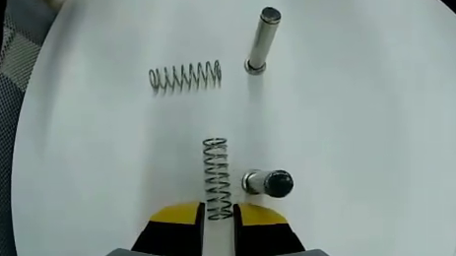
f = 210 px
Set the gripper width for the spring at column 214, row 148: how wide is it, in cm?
It's about 1.5 centimetres across.

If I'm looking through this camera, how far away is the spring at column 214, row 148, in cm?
Close to 13.8 centimetres.

